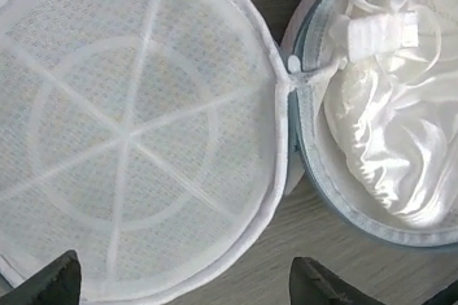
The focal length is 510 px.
Locate the white bra and estimate the distance from the camera (cm). (395, 134), 30.3 cm
To grab the laundry bag located at (116, 125), do I steer left or right? left
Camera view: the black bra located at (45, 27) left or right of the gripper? Not in this picture.
